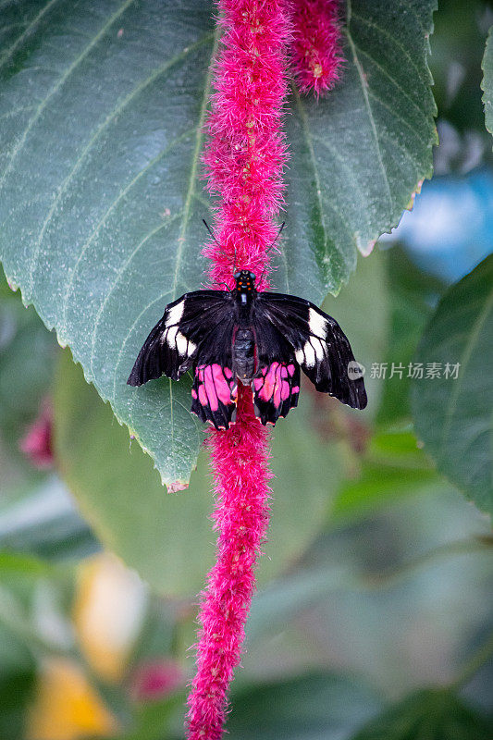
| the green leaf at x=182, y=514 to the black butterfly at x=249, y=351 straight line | 162 mm |
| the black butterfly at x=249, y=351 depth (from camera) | 331 mm |
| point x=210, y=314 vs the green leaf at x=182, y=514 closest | point x=210, y=314 |
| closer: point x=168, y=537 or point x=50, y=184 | point x=50, y=184 |
